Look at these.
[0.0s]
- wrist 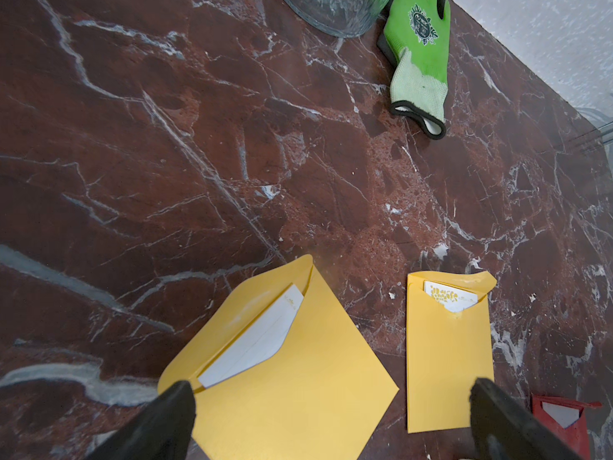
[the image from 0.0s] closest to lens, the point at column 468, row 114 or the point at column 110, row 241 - The point at column 110, row 241
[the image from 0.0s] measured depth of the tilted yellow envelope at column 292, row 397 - 17 centimetres
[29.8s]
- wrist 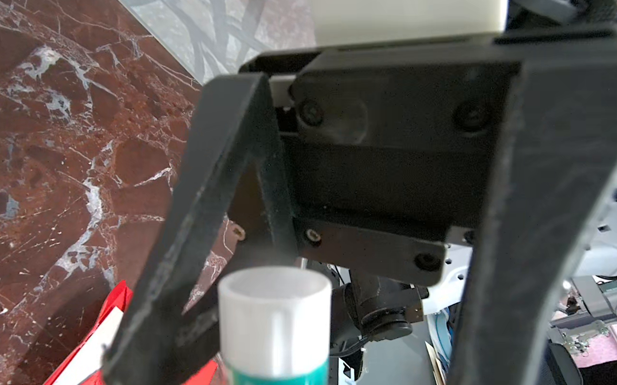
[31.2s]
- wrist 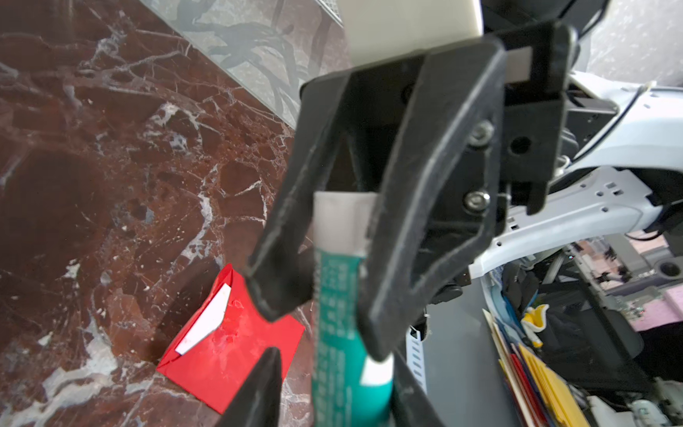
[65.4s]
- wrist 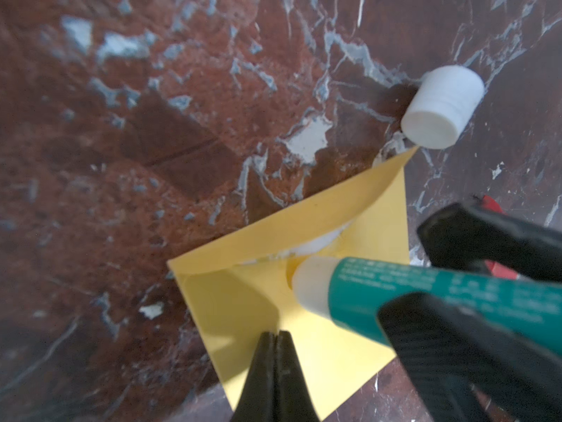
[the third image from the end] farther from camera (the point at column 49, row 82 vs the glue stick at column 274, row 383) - The point at column 49, row 82
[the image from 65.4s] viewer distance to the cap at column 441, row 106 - 10 centimetres
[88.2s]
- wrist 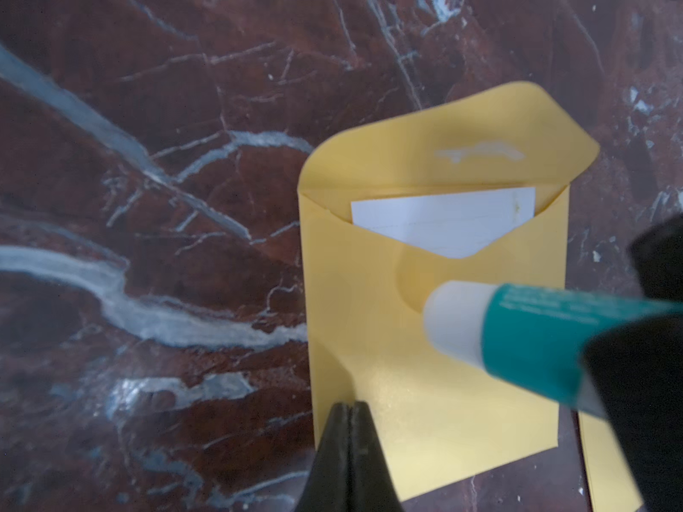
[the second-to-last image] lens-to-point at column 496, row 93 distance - 15 centimetres
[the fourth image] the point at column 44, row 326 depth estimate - 6 centimetres
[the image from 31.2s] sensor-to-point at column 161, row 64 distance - 39 centimetres
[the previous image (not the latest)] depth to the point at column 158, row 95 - 7 centimetres
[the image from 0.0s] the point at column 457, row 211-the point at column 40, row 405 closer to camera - The point at column 40, row 405
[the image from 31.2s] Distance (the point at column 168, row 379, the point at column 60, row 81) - 32 centimetres
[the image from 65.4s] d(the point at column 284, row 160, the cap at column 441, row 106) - 7 centimetres
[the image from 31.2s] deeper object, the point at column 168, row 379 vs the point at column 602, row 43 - The point at column 602, row 43
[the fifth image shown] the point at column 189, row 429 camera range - 8 centimetres
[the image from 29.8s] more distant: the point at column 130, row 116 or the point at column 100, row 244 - The point at column 130, row 116
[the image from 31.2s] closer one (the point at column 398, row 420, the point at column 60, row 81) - The point at column 398, row 420
